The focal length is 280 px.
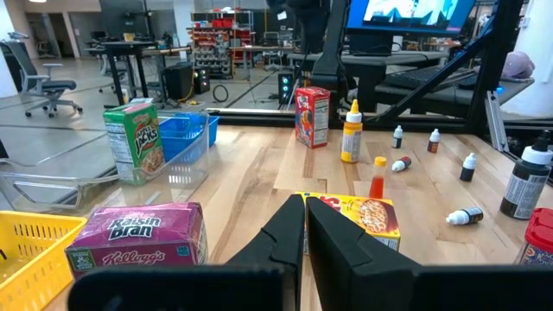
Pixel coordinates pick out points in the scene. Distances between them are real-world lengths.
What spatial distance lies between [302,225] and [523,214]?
0.463 m

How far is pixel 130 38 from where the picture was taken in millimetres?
3104

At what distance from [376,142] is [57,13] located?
16.111 feet

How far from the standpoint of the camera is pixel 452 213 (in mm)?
398

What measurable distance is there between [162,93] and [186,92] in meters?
0.279

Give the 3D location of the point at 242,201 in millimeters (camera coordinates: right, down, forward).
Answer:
(-59, 70, 454)

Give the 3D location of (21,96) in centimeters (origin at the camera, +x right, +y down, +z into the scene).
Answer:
(-326.4, -78.4, 350.6)

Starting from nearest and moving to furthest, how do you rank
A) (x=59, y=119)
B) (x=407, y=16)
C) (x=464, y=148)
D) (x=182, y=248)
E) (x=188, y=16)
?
(x=182, y=248) < (x=464, y=148) < (x=407, y=16) < (x=59, y=119) < (x=188, y=16)

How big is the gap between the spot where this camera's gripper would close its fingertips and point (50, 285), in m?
0.302

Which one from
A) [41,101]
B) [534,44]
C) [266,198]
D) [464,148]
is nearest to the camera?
[266,198]

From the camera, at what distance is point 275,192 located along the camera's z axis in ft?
1.566

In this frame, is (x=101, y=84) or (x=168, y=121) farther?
(x=101, y=84)

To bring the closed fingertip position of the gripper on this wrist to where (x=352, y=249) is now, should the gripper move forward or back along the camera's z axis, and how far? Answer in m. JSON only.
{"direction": "back", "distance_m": 0.044}

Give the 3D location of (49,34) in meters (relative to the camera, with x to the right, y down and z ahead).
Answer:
(-3.173, -1.706, 3.831)

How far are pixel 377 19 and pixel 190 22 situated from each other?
3719mm

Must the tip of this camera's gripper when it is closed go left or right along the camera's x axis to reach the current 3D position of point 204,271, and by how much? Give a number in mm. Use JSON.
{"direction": "left", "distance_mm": 20}

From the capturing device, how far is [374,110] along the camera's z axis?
0.998 m

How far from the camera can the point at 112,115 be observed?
0.435m

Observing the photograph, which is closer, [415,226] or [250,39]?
[415,226]

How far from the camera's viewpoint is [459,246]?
359 mm

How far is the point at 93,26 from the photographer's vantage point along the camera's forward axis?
3.808 m

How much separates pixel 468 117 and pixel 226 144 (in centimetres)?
60.2

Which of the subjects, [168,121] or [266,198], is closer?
[266,198]

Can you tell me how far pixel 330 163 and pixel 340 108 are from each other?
241 millimetres

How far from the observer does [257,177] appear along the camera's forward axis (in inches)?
20.49

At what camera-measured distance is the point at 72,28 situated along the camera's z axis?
12.481 ft

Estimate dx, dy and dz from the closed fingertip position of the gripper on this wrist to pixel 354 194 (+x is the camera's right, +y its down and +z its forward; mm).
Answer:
(115, 42, 355)
